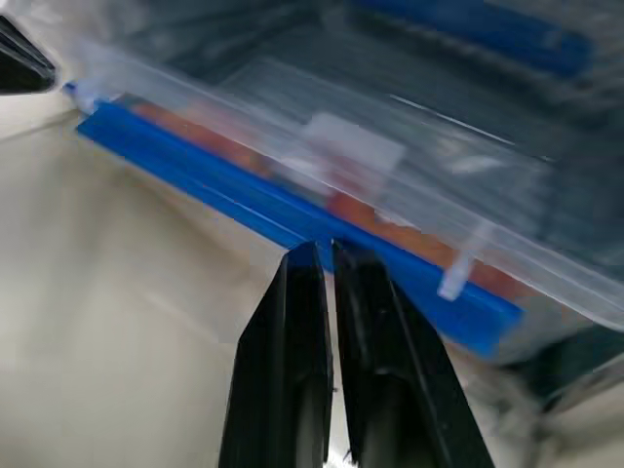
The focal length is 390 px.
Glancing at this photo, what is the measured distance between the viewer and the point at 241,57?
0.936ft

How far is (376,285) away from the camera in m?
0.073

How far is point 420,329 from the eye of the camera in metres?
0.067

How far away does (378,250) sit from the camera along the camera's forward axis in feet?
0.339

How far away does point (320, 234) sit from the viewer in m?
0.110

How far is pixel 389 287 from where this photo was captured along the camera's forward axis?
73 mm

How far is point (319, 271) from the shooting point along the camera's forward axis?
3.10 inches
